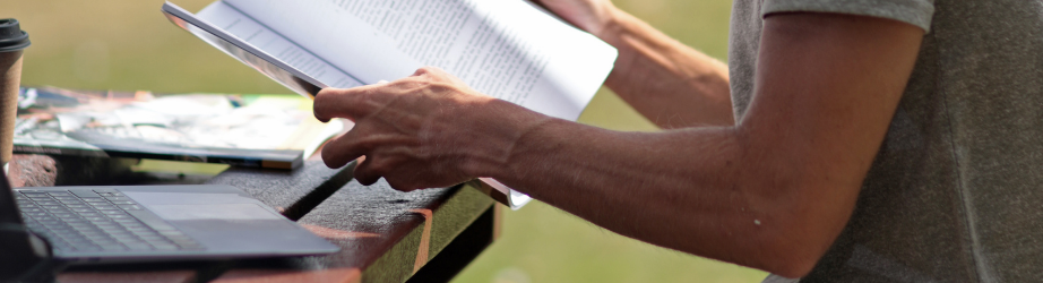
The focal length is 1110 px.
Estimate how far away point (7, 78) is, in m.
1.09
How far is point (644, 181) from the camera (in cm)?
100.1
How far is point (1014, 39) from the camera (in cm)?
103.0
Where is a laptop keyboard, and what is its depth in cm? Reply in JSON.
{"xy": [98, 223], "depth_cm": 93.9}
